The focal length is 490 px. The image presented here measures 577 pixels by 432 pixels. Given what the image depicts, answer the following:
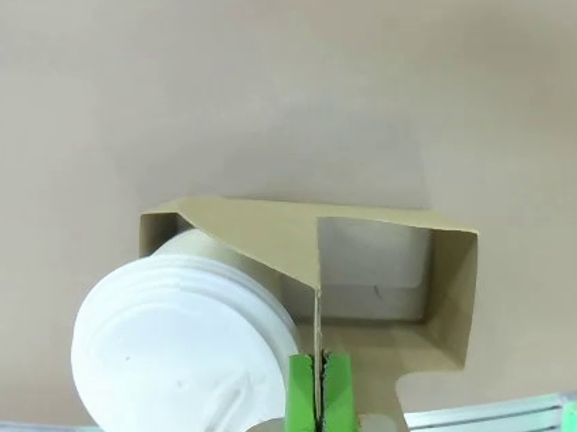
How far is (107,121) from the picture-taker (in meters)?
0.328

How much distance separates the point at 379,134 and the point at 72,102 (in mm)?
218

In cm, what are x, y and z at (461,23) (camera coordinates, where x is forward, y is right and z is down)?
(32.3, 12.2, -14.0)

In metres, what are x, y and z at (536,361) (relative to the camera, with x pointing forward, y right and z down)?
(0.358, 0.204, 0.117)

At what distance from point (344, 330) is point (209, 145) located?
0.526ft

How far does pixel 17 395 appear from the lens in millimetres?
352

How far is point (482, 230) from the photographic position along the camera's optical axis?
0.342 metres

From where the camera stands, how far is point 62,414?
35.5cm

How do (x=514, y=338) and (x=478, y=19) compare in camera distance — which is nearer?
(x=478, y=19)

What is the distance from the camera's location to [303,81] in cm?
32.7

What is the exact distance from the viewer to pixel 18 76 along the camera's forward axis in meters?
0.322

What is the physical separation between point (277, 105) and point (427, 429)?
42.2 centimetres

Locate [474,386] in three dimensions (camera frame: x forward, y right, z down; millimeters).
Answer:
(359, 148, 135)

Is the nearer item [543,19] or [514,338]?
[543,19]

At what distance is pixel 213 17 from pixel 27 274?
23.2 cm

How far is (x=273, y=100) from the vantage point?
0.329 m

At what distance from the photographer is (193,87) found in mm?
327

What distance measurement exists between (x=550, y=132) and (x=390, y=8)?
0.150 m

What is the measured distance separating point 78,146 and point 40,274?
0.331 feet

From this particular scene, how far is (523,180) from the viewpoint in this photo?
1.110 ft
